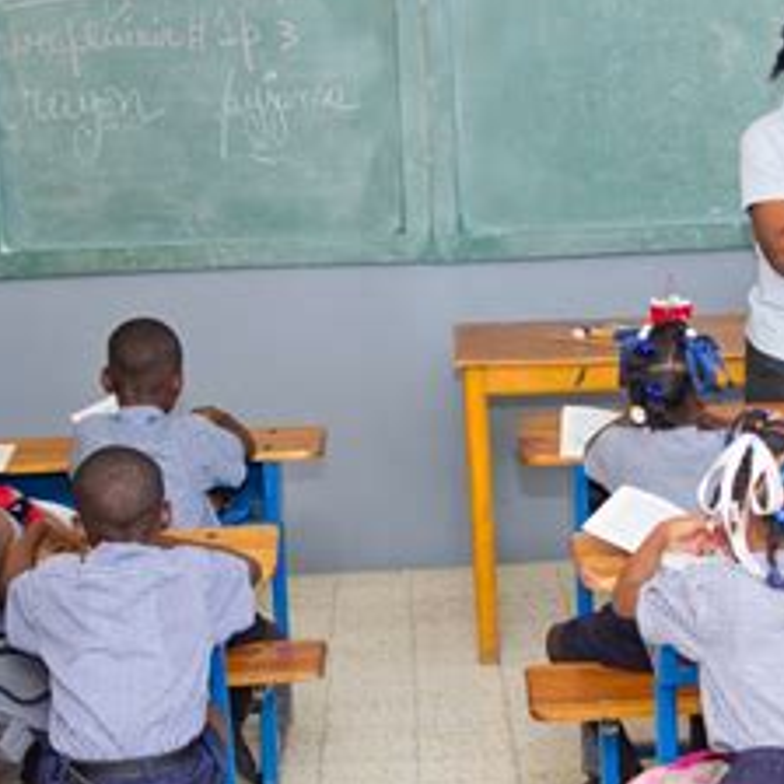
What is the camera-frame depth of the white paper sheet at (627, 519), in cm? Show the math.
Edge pixels: (581, 529), (686, 512)
Real span across the line of sight ~ 19.1 cm
Apparent span = sqrt((686 - 581)**2 + (529 - 512)**2) = 106 px
Focal length ~ 2390 px
Distance = focal length * real span / apparent span = 2390 * 19.1 / 106 = 430.7 cm
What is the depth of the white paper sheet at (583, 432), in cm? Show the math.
Edge pixels: (559, 417), (620, 417)
Real span across the line of sight ~ 13.7 cm
Apparent span = 620 - 559 = 61 px
Distance = focal length * real span / apparent span = 2390 * 13.7 / 61 = 536.8 cm
